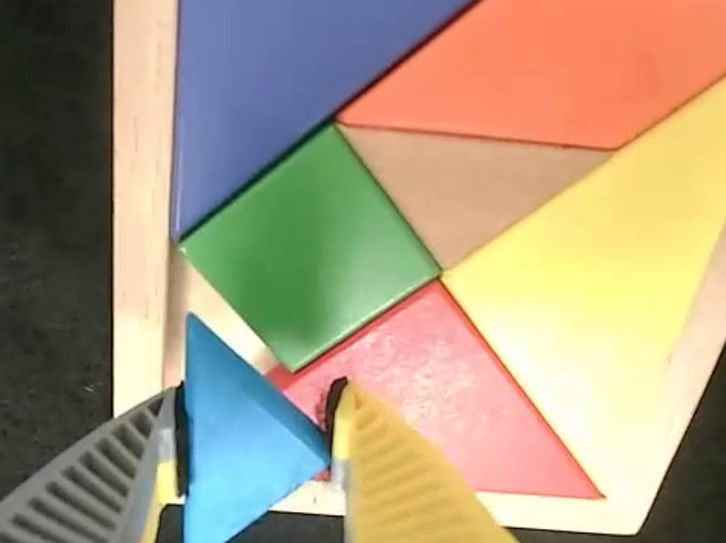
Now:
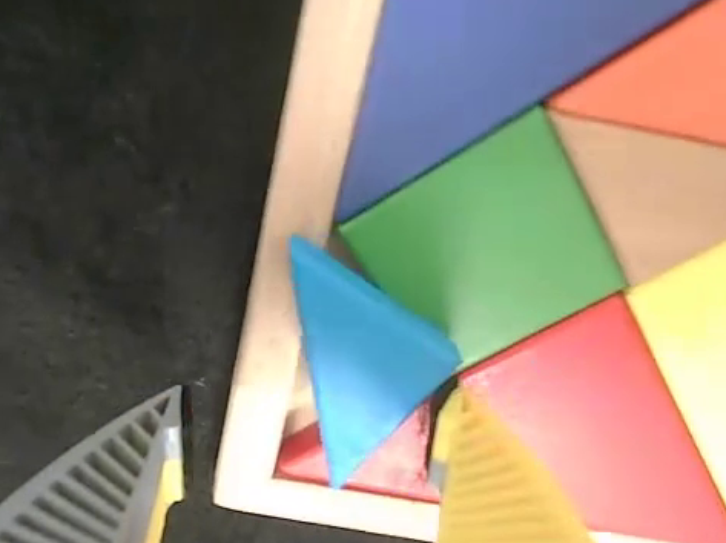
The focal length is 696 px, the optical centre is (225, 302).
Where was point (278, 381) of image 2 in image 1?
[155, 381]
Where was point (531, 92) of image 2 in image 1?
[321, 111]
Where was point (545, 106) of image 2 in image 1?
[336, 121]
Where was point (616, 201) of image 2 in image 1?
[416, 197]
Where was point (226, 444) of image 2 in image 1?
hidden
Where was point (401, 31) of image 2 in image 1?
[198, 72]
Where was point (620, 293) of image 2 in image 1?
[437, 279]
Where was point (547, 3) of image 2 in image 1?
[316, 37]
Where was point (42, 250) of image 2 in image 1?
out of view
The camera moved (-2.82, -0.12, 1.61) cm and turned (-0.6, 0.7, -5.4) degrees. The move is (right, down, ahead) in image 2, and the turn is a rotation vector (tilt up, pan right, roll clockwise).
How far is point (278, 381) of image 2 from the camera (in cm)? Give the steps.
In image 1: (155, 381)
Lens distortion: small
Corrected for the turn = (155, 381) rotated by (0.6, -0.7, 5.4) degrees = (140, 366)
Parallax in x = 140 − 278 = -138 px
Pixels from centre = 140 − 225 = -85 px
Depth = (focal length × move right − pixels from centre × move ahead) ÷ parallax = (696 × (-2.82) − (-85) × 1.61) ÷ (-138) = (-1962.72 − (-136.85)) ÷ (-138) = -1825.87 ÷ (-138) = 13.2 cm
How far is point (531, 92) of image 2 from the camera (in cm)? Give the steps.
In image 1: (321, 111)
Lens distortion: small
Corrected for the turn = (321, 111) rotated by (0.6, -0.7, 5.4) degrees = (331, 113)
Parallax in x = 331 − 531 = -200 px
Pixels from centre = 331 − 225 = 106 px
Depth = (focal length × move right − pixels from centre × move ahead) ÷ parallax = (696 × (-2.82) − 106 × 1.61) ÷ (-200) = (-1962.72 − 170.66) ÷ (-200) = -2133.38 ÷ (-200) = 10.7 cm
